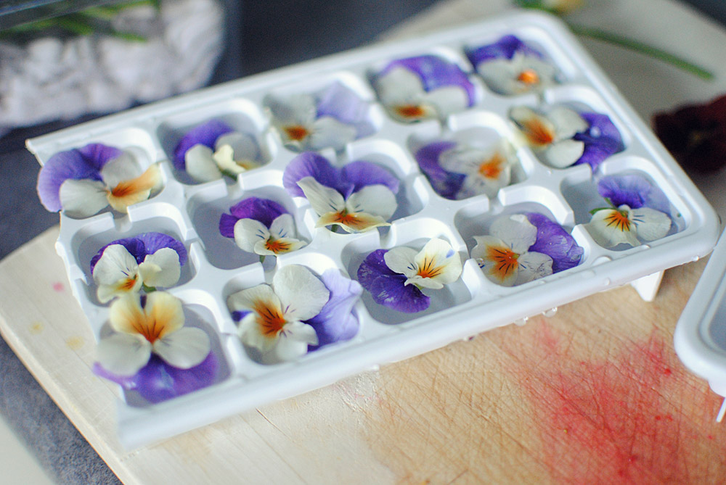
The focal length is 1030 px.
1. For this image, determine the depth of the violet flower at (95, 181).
309 millimeters
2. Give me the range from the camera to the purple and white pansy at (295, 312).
281 millimeters
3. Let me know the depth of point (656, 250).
285 millimeters
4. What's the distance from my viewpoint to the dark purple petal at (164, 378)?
268 millimeters
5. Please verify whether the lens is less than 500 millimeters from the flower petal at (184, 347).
yes
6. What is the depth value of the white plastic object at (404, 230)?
296 millimeters
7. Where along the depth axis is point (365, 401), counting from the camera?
294 millimeters
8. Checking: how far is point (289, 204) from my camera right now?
309 millimeters
